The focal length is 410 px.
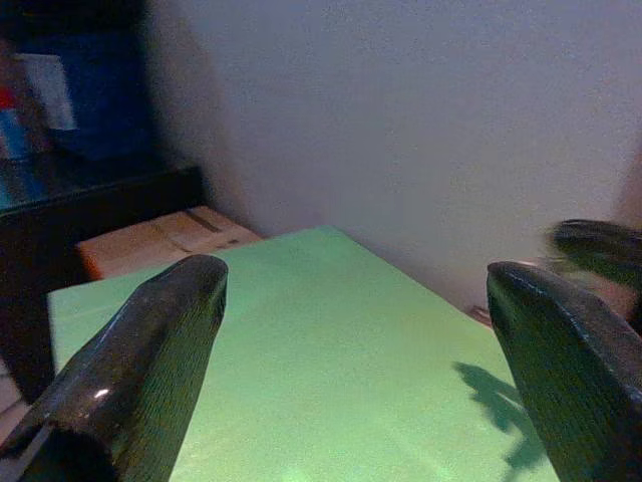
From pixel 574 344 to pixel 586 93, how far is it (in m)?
0.419

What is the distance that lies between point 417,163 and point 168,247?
1.825ft

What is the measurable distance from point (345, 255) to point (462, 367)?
0.264 meters

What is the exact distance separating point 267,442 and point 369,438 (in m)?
0.094

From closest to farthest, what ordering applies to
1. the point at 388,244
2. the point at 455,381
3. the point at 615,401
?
the point at 615,401 → the point at 455,381 → the point at 388,244

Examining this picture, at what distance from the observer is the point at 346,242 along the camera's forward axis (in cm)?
69.7

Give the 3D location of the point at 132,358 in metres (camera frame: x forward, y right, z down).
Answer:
(0.061, -0.029, 0.018)

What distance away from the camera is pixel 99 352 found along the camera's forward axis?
0.062m

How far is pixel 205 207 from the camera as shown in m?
1.016

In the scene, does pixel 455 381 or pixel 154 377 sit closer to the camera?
pixel 154 377

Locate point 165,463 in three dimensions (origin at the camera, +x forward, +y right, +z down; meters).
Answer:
(0.073, -0.028, 0.040)

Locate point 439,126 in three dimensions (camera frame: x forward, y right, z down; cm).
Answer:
(51.8, 15.0, -14.9)

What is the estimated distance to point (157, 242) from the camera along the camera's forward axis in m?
0.875

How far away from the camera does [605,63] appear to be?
1.219 feet

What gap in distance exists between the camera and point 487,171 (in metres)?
0.492

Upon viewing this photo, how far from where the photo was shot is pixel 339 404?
40.7 centimetres

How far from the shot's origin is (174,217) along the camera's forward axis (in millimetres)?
966

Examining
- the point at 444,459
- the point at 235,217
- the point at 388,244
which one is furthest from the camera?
the point at 235,217

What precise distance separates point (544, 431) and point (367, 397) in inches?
14.17

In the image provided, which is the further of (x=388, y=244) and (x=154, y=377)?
(x=388, y=244)

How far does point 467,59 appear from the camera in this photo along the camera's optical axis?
18.20 inches

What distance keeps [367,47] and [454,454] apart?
1.639 ft

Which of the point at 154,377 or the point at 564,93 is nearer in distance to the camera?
the point at 154,377
